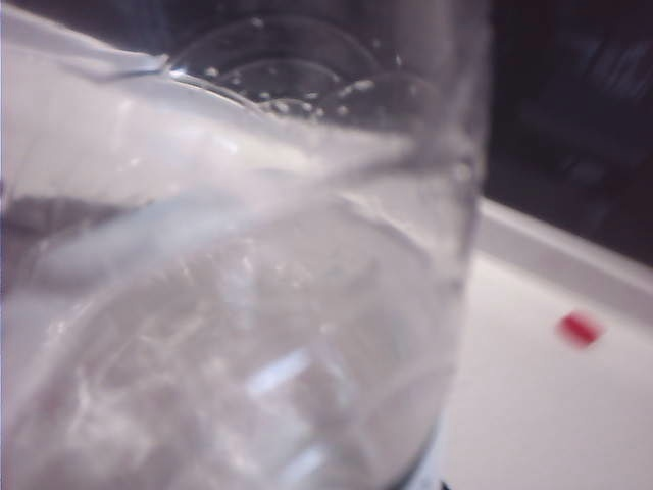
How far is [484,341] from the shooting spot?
37.7cm

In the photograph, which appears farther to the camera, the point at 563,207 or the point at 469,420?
the point at 563,207

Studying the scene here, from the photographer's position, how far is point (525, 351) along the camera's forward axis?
390 mm

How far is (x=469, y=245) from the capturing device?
49.0cm

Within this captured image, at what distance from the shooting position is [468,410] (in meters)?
0.291

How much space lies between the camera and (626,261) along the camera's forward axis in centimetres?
51.2

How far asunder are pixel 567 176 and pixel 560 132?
0.047 metres

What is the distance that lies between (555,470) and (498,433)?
0.121 ft

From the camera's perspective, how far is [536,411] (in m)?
0.319

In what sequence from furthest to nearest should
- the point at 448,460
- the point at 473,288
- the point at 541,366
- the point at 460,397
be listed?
the point at 473,288 > the point at 541,366 > the point at 460,397 > the point at 448,460

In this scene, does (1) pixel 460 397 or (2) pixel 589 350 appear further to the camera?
(2) pixel 589 350

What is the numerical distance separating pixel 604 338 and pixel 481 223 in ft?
0.564

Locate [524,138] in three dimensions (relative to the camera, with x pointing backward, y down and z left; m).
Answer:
(-0.488, -0.110, -0.202)

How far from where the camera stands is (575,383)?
1.235 feet

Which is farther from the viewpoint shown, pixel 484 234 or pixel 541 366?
pixel 484 234

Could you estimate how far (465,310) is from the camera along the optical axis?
0.413 meters

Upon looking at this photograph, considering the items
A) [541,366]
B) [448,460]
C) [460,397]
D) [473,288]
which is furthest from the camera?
[473,288]

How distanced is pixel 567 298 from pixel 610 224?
0.092 metres

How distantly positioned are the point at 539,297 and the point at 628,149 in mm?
175

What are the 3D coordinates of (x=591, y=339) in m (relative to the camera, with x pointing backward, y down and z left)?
(-0.466, 0.096, -0.258)

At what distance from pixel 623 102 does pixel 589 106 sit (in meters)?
0.032

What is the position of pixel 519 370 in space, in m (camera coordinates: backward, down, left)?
(-0.359, 0.097, -0.145)

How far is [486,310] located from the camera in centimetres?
43.0
